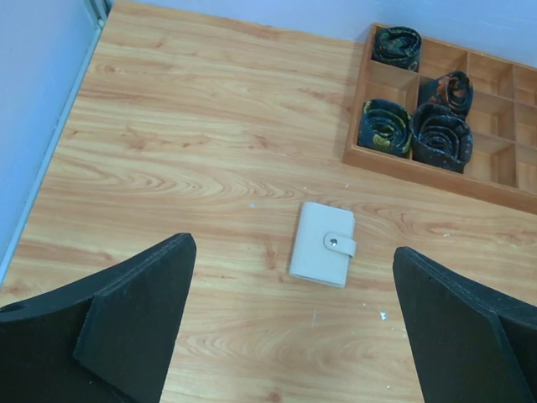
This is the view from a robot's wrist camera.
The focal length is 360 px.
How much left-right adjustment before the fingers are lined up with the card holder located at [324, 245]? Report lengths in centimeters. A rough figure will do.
4 centimeters right
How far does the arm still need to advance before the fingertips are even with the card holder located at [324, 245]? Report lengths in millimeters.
around 193 millimeters
